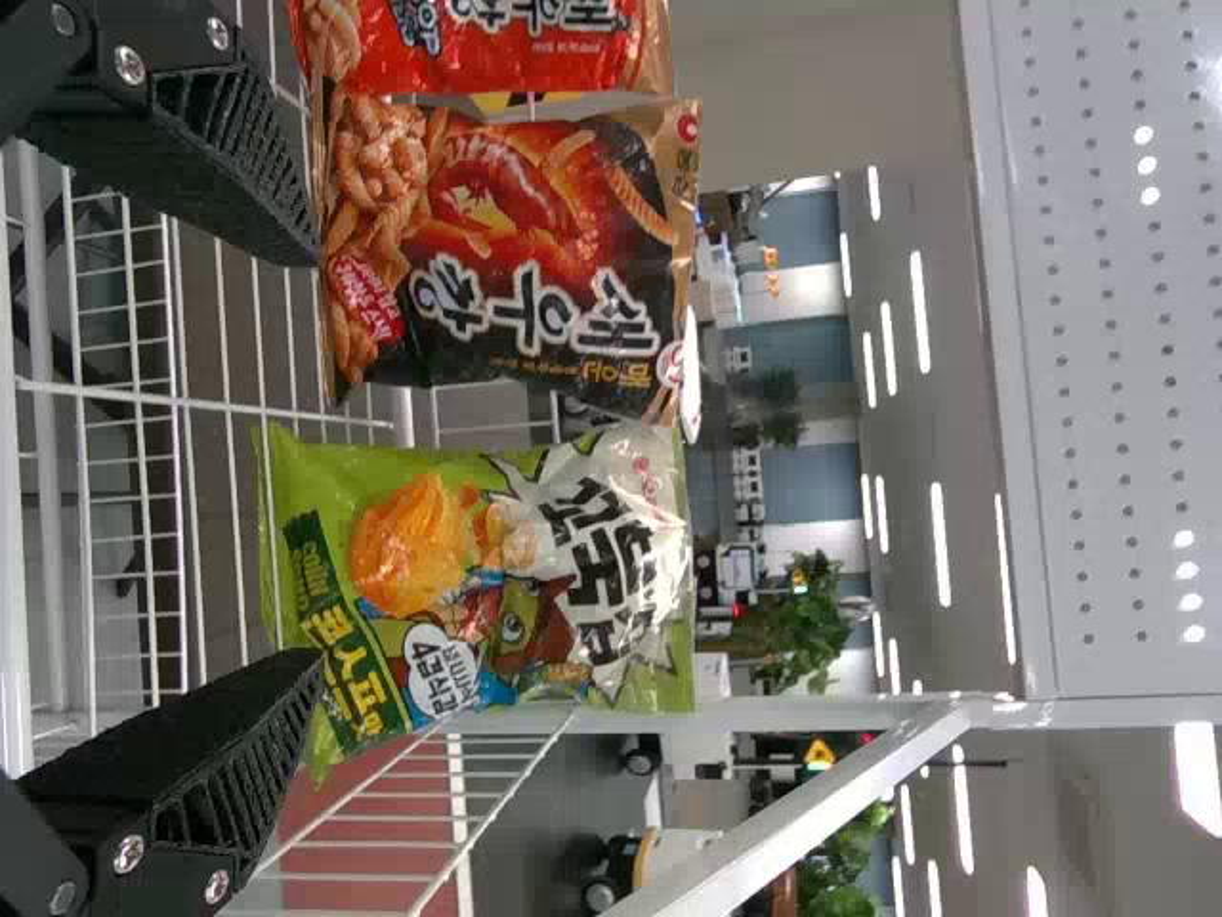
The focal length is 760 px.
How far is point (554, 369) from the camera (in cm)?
39.6
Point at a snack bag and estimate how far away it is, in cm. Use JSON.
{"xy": [455, 581], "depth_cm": 36.2}
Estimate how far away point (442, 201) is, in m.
0.385
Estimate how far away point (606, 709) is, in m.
0.423
